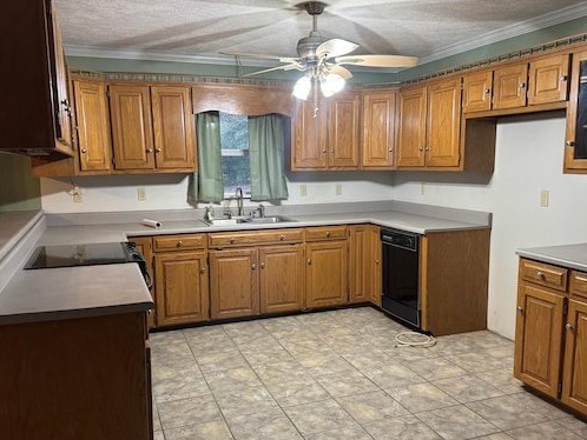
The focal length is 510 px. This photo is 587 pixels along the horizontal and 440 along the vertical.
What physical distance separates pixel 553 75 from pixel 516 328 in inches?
62.1

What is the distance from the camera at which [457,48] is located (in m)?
4.39

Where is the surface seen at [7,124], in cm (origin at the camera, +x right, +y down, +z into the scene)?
(-107, -36, 194)

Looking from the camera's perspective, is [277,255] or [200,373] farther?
[277,255]

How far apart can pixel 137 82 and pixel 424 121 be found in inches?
96.0

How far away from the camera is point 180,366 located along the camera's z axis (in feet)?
11.8

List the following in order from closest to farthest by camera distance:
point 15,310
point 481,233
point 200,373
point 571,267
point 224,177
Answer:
point 15,310, point 571,267, point 200,373, point 481,233, point 224,177

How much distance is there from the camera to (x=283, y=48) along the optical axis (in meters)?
4.45

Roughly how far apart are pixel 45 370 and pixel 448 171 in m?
3.40

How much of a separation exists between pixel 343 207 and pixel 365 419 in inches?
111

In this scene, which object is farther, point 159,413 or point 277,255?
point 277,255

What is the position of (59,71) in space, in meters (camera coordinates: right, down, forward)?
(-1.06, -0.67, 2.36)

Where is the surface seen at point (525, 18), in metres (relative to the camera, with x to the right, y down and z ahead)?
(1.60, -1.39, 3.59)

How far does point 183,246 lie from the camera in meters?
4.27

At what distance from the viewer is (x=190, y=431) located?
2.71m

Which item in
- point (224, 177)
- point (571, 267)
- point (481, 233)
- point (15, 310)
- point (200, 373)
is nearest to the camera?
point (15, 310)

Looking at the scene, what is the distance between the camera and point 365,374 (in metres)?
3.40

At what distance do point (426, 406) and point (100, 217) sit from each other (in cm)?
316

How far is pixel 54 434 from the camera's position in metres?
1.96

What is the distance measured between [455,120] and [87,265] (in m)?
2.92

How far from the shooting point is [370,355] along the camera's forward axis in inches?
147

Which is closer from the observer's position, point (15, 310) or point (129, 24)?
point (15, 310)

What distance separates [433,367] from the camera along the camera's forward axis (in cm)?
351
